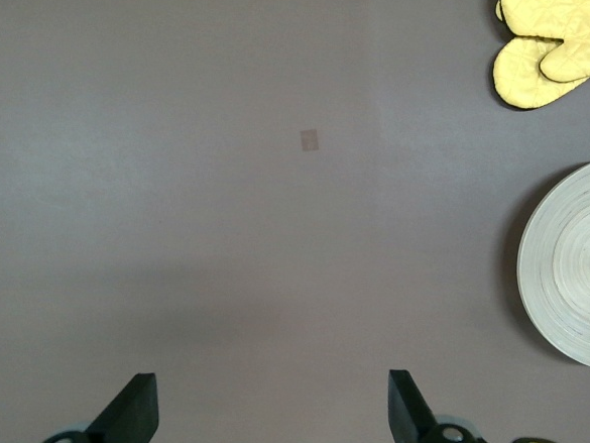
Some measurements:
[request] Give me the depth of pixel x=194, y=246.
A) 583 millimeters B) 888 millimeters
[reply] A
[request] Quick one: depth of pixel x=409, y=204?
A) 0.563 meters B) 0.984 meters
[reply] A
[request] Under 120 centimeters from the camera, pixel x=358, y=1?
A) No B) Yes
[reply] B
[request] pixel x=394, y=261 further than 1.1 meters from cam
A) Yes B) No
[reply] B
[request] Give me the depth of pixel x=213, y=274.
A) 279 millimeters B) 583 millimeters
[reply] B
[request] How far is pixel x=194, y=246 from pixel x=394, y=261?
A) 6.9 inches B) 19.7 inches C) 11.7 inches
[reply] C
